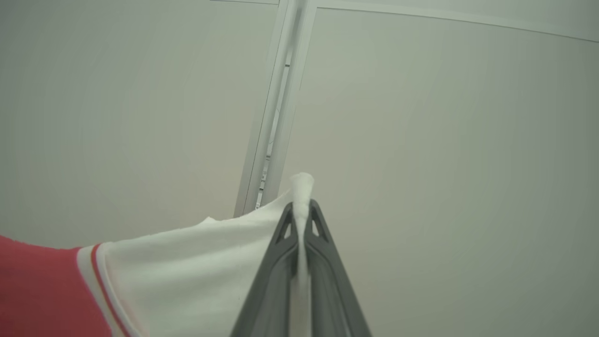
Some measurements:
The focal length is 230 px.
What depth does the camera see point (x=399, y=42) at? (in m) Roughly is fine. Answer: 0.43 metres from the camera.
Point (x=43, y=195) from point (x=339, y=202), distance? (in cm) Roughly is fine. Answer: Looks like 72 centimetres.
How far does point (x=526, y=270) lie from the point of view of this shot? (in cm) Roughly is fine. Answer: It's about 34 centimetres away.
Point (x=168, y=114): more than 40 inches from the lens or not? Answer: No.
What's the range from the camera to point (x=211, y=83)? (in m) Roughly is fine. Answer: Its depth is about 0.50 metres.
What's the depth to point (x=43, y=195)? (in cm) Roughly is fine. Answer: That's 56 centimetres.
